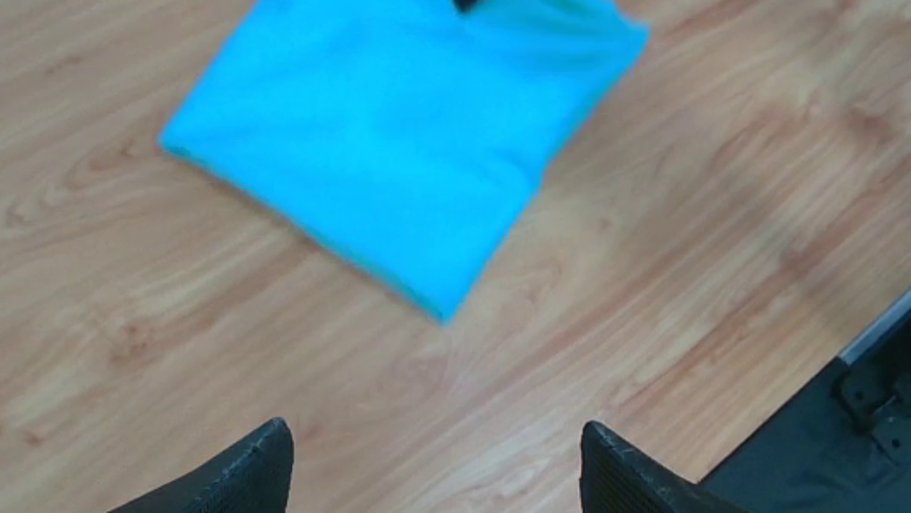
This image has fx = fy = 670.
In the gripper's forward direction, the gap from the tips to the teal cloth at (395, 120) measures 30.4 cm.
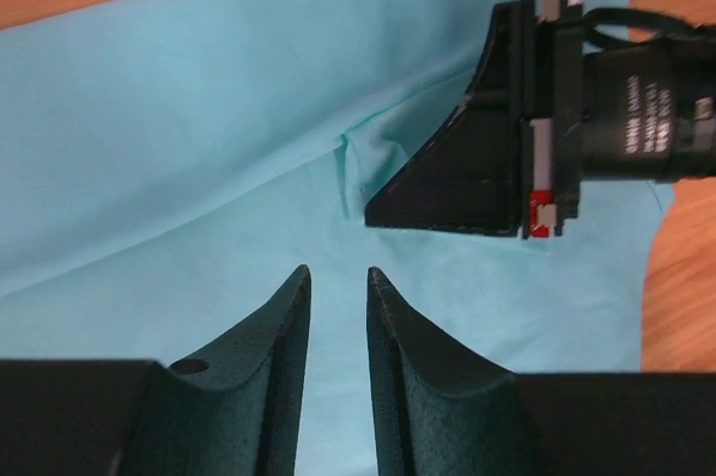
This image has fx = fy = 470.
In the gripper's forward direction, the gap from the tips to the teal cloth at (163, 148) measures 9.5 cm.
